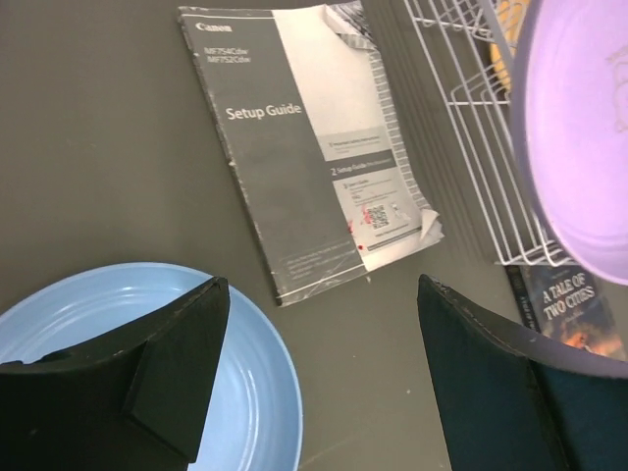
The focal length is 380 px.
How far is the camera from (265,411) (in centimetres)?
26.1

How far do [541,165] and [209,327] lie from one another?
18.3 cm

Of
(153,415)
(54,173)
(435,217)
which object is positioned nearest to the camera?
(153,415)

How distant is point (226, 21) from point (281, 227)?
7.36 inches

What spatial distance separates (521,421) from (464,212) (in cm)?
39.5

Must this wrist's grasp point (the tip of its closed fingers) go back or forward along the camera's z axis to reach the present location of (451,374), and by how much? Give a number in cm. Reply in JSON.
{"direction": "back", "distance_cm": 4.1}

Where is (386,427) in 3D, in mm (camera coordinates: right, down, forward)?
(57, 162, 324)

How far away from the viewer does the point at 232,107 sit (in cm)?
31.3

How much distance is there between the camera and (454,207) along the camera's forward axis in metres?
0.432

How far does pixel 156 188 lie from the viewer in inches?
10.81

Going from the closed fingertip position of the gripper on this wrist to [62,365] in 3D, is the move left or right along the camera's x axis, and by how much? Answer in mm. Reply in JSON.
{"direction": "left", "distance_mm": 45}

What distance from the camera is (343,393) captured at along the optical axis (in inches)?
12.26

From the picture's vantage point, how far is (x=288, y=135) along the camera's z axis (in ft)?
1.094

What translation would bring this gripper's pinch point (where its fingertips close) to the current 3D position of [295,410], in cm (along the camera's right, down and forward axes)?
(-1.7, 9.9, 10.9)

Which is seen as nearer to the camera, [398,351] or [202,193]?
[202,193]

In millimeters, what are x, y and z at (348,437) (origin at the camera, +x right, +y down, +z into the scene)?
(24, 161, 305)

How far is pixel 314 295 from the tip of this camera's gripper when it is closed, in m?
0.173

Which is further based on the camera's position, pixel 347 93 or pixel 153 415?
pixel 347 93

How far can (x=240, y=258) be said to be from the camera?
294mm

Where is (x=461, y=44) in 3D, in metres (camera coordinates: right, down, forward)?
(0.191, -0.256, 0.509)

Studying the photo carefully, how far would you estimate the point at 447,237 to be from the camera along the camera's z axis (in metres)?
0.416

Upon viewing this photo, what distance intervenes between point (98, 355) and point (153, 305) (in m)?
0.183

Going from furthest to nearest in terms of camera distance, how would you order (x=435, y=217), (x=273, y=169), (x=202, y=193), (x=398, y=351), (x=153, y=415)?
(x=435, y=217) → (x=398, y=351) → (x=273, y=169) → (x=202, y=193) → (x=153, y=415)

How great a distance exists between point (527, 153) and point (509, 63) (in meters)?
0.221

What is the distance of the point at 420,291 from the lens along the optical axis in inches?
5.69

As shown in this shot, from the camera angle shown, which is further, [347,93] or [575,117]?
[347,93]

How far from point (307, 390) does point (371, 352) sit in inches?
2.70
